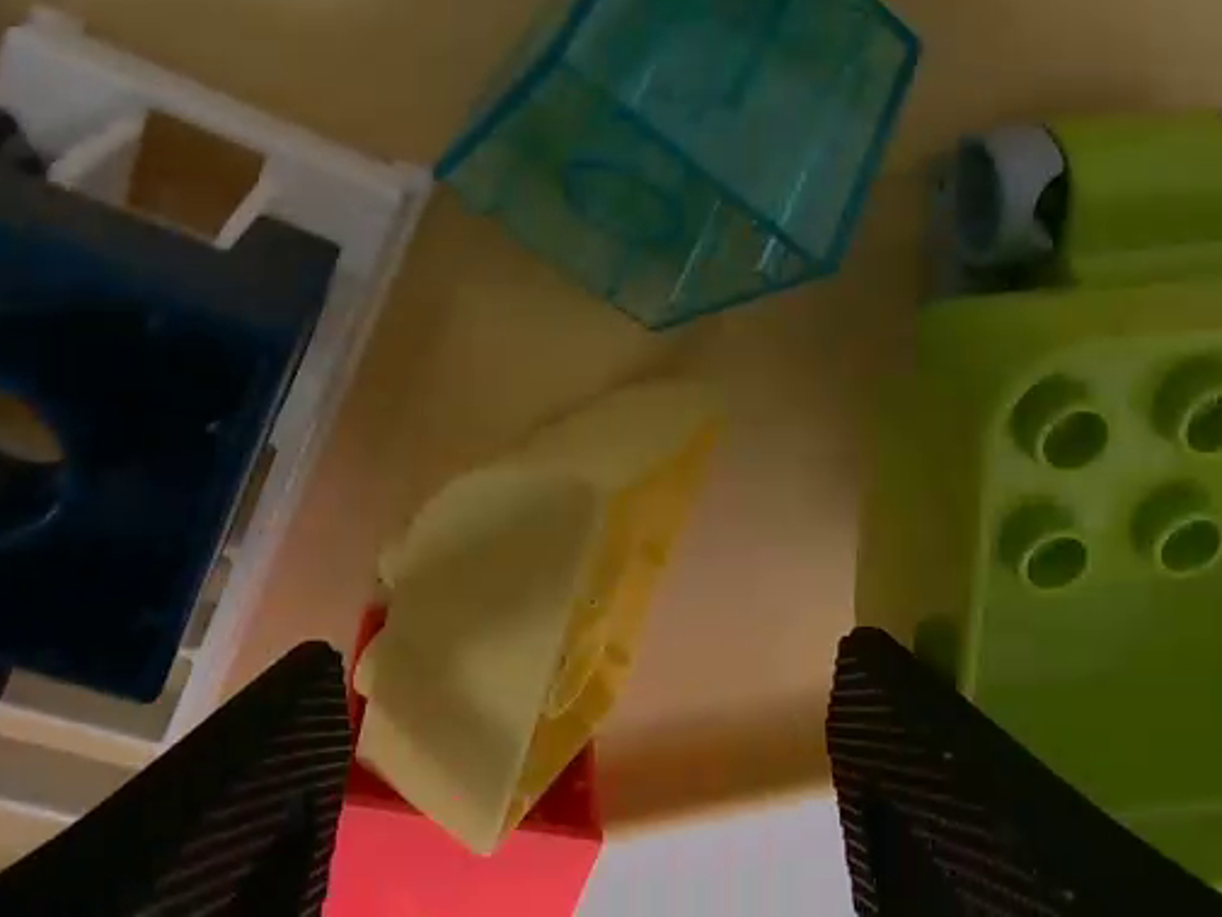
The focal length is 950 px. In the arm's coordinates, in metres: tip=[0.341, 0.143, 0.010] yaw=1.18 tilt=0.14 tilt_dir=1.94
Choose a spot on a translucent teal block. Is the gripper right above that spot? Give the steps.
Translucent teal block: at (690, 95)
Going straight down, the gripper lands at: (587, 642)
Gap right in the picture ≈ 0.010 m
Gap up in the picture ≈ 0.057 m
Picture right, in the arm's axes = (cos(yaw), sin(yaw)) = (cos(1.18), sin(1.18)) = (0.381, 0.925)
Picture up, in the arm's axes = (-sin(yaw), cos(yaw)) = (-0.925, 0.381)
Move = gap right × picture right + gap up × picture up = 0.010 × (0.381, 0.925) + 0.057 × (-0.925, 0.381) = (-0.049, 0.031) m
Target = tip + move = (0.341, 0.143) + (-0.049, 0.031) = (0.292, 0.174) m
Distance to move = √((-0.049)² + 0.031²) = 0.058 m
Lined up (within 0.02 m)? 0.058 ≥ 0.02, so no
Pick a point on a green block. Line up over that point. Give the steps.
Green block: at (1150, 557)
Going straight down, the gripper lands at: (587, 642)
Gap right in the picture ≈ 0.056 m
Gap up in the picture ≈ 0.012 m
Picture right, in the arm's axes = (cos(yaw), sin(yaw)) = (cos(1.18), sin(1.18)) = (0.381, 0.925)
Picture up, in the arm's axes = (-sin(yaw), cos(yaw)) = (-0.925, 0.381)
Move = gap right × picture right + gap up × picture up = 0.056 × (0.381, 0.925) + 0.012 × (-0.925, 0.381) = (0.010, 0.056) m
Target = tip + move = (0.341, 0.143) + (0.010, 0.056) = (0.351, 0.199) m
Distance to move = √(0.010² + 0.056²) = 0.057 m
Lined up already (within 0.02 m)? 0.057 ≥ 0.02, so no
